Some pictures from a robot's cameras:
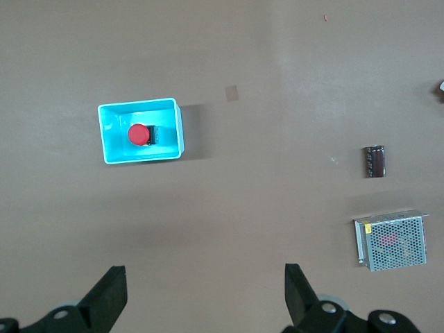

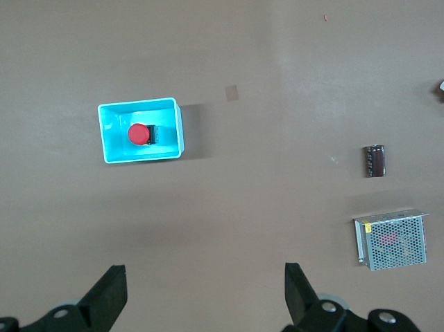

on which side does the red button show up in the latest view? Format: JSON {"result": "left"}
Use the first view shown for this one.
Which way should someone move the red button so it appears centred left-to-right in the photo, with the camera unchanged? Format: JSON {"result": "right"}
